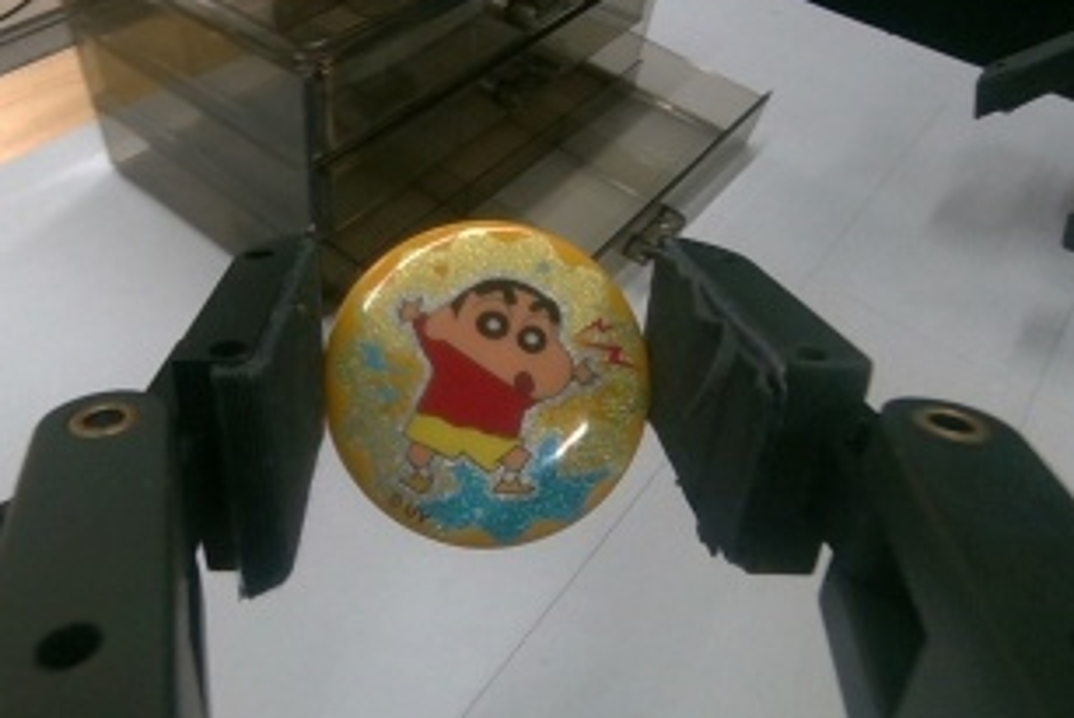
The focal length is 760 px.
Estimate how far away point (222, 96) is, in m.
0.243
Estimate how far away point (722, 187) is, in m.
0.361
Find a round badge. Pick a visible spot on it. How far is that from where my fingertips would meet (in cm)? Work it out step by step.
Where the fingertips would meet: at (467, 335), depth ≈ 10.8 cm
Round badge: at (488, 373), depth ≈ 9.4 cm
Forward = object depth − fingertip depth = 9.4 − 10.8 = -1.4 cm
Right of the fingertips ≈ 0.2 cm
Down from the fingertips ≈ 0.5 cm
Straight-line distance = √(forward² + right² + down²) = √((-1.4)² + 0.2² + 0.5²) = 1.5 cm
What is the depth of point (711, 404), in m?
0.090
